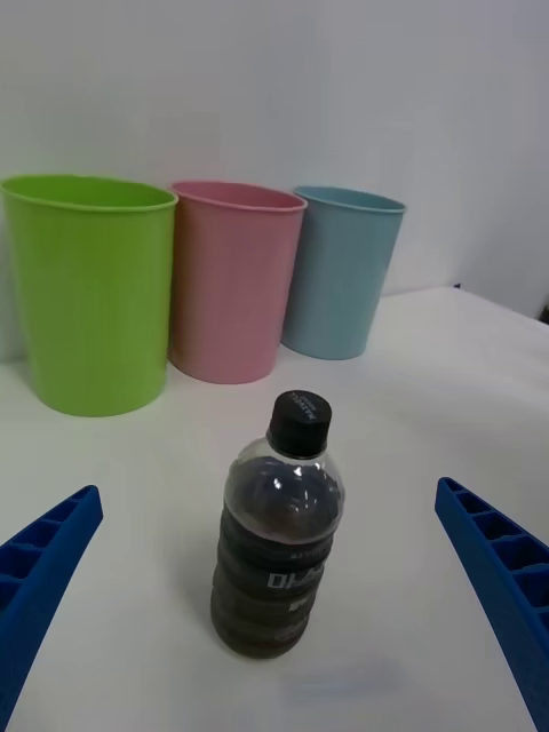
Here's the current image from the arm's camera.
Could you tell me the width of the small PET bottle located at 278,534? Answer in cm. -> 6.5 centimeters
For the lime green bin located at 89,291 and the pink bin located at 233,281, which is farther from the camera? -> The pink bin
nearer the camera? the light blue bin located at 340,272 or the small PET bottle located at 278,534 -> The small PET bottle
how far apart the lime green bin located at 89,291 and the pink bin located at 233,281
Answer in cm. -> 15.9 centimeters
